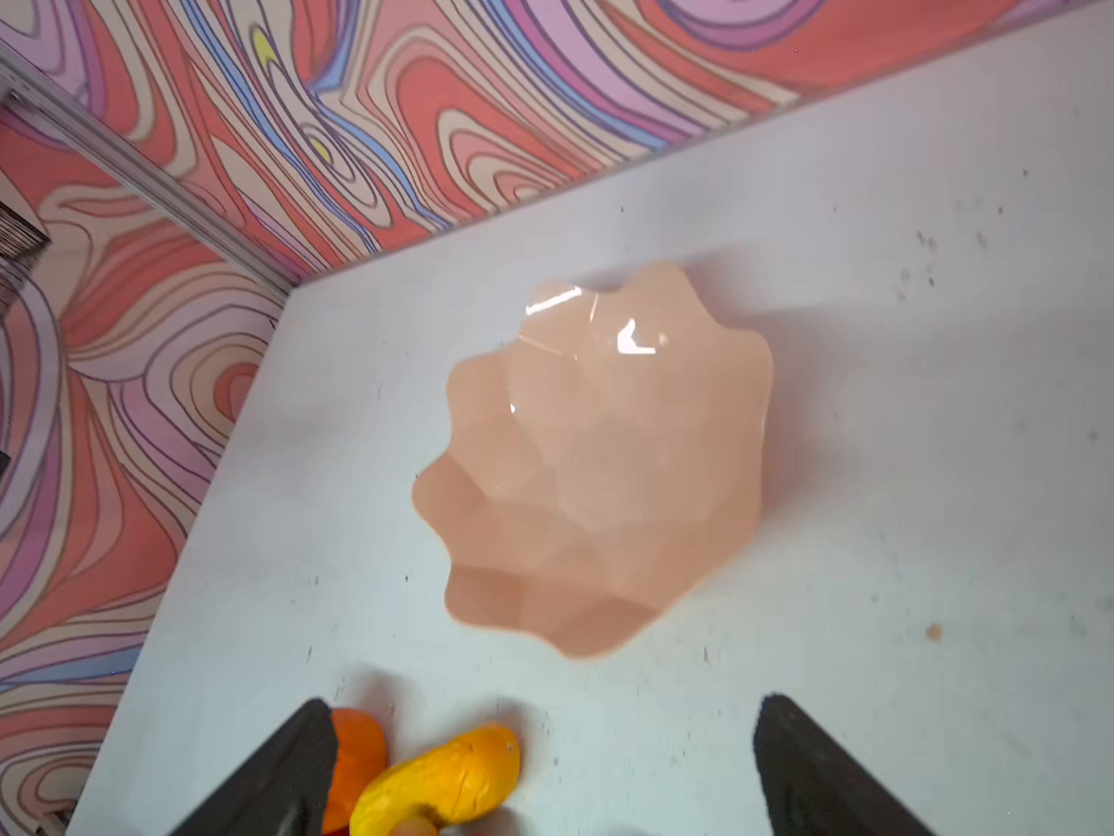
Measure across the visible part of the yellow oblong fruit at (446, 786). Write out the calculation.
Actual size ≈ 11.9 cm
Opposite edges: (351, 831), (520, 753)
Apparent size = sqrt((520 - 351)^2 + (831 - 753)^2) = 186 px
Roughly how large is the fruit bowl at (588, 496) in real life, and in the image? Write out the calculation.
Actual size ≈ 23.8 cm
Opposite edges: (542, 638), (663, 263)
Apparent size = sqrt((663 - 542)^2 + (638 - 263)^2) = 394 px
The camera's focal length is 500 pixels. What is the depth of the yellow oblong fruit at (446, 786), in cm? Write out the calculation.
Distance from the camera = focal length * actual size / apparent size = 500 * 11.9 / 186 = 32.0 cm
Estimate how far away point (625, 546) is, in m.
0.328
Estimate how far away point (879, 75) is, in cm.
39.5
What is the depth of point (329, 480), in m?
0.551
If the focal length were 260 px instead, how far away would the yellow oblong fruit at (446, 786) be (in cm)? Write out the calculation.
Distance from the camera = focal length * actual size / apparent size = 260 * 11.9 / 186 = 16.6 cm
